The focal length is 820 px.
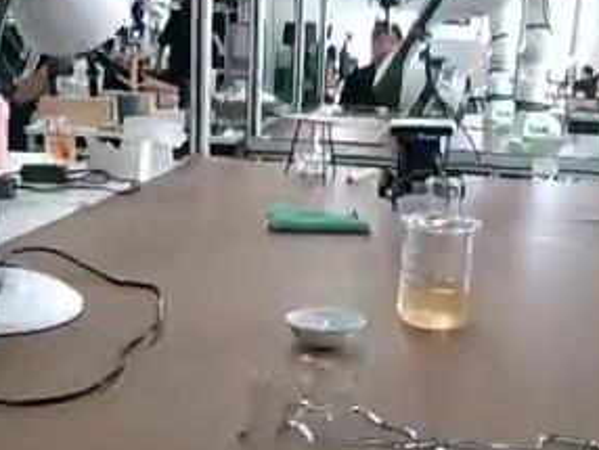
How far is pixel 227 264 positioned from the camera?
3.179 ft

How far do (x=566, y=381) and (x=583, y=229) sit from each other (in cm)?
72.1

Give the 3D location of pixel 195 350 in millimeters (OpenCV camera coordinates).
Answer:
(-85, 105, 676)

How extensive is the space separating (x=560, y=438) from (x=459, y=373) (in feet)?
0.425

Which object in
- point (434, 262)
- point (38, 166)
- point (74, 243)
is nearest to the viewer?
point (434, 262)

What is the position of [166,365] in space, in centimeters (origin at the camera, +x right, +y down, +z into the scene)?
(-10.3, 11.1, 64.2)

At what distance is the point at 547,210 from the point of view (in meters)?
1.473

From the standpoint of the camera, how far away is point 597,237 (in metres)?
1.238

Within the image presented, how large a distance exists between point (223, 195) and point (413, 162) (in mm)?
413

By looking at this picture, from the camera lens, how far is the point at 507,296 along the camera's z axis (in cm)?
88.3

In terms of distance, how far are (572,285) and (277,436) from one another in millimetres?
538

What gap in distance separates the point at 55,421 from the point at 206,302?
293mm

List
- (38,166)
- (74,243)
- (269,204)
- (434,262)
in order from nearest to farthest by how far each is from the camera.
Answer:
(434,262)
(74,243)
(269,204)
(38,166)

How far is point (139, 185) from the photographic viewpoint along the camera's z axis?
61.26 inches

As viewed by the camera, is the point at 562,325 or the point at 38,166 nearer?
the point at 562,325

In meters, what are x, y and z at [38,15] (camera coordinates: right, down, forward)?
(-0.229, -0.184, 0.750)

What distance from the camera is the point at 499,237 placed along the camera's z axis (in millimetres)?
1207

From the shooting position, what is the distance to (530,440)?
0.523 meters

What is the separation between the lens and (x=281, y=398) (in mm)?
576

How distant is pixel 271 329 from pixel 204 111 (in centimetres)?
142.6

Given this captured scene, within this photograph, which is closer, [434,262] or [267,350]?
[267,350]

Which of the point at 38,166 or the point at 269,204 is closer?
the point at 269,204

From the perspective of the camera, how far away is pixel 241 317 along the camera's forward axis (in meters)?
0.773
